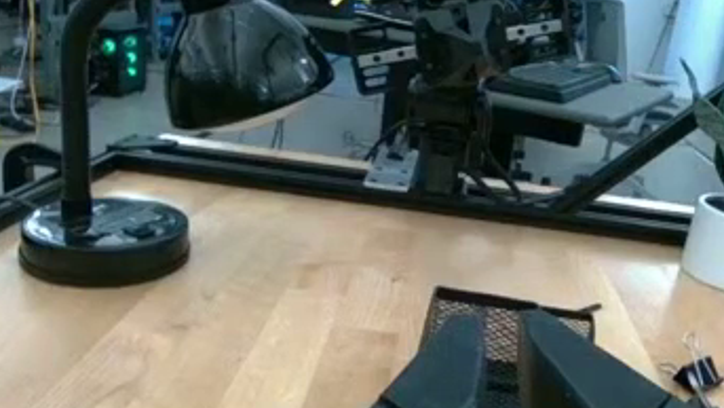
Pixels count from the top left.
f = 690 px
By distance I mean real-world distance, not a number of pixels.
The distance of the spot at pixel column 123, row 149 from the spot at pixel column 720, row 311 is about 66 cm.
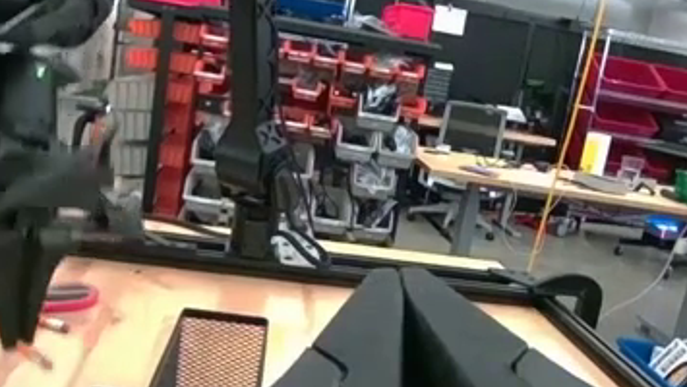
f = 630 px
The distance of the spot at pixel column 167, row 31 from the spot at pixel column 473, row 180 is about 131 cm.
